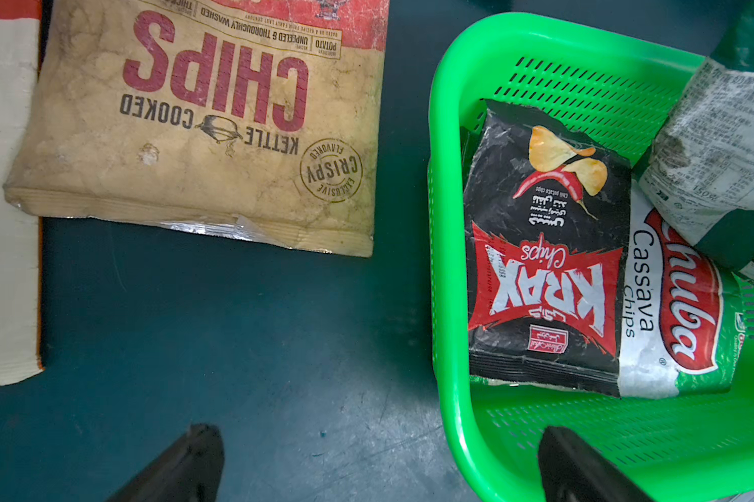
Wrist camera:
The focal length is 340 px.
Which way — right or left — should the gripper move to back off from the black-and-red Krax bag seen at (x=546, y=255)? left
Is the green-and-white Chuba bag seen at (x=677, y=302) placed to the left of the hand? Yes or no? No.
